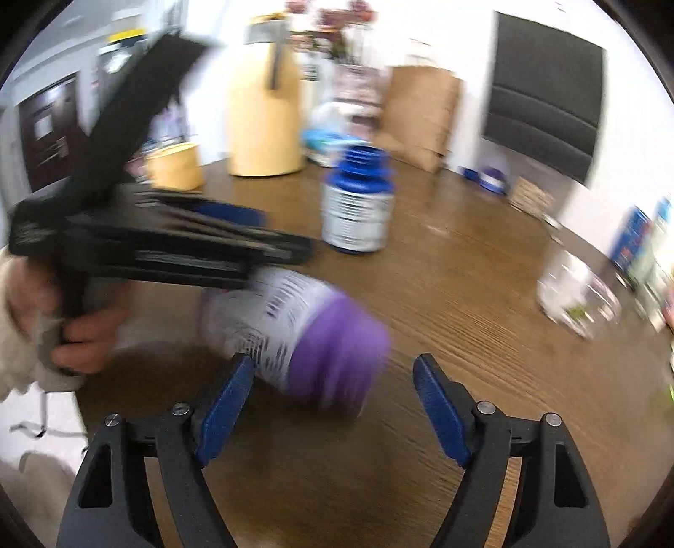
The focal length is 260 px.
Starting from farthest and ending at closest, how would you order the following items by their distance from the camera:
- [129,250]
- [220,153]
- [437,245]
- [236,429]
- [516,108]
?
[220,153]
[516,108]
[437,245]
[236,429]
[129,250]

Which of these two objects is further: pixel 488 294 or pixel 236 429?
pixel 488 294

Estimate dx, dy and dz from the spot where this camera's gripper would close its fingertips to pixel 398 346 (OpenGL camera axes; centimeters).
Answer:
(4.6, -0.6, -4.9)

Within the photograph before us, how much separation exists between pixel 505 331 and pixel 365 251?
156 mm

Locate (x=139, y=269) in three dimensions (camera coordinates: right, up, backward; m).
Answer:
(-0.069, 0.006, -0.074)

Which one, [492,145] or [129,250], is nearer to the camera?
[129,250]

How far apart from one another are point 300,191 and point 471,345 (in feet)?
1.02

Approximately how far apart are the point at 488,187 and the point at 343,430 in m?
0.60

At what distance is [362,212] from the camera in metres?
0.22

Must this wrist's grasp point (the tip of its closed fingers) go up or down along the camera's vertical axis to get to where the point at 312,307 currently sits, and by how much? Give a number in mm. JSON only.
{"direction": "up", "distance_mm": 28}

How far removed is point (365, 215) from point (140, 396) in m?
0.23

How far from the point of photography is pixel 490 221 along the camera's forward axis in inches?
14.19

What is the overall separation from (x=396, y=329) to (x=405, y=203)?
24.4 centimetres

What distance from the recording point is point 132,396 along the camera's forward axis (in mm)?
126

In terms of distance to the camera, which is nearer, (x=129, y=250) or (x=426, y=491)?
(x=129, y=250)

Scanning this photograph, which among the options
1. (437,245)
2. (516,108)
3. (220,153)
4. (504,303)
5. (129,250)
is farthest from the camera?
(220,153)

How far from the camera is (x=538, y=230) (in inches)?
14.73

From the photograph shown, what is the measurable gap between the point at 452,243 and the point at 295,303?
25.1 cm

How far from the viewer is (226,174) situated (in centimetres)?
43.1

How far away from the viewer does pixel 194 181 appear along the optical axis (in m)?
0.38

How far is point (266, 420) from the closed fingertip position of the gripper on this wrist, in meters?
0.06

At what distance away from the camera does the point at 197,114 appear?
3.800ft

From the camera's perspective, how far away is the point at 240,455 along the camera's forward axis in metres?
0.11

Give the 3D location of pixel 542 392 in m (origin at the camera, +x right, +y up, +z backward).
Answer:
(0.168, -0.085, -0.144)

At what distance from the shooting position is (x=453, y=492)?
0.10 metres

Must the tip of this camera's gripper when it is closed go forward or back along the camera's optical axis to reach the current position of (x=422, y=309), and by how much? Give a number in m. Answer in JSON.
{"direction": "forward", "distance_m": 0.077}

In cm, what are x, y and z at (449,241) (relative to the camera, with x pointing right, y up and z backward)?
(14.3, 5.5, -29.3)
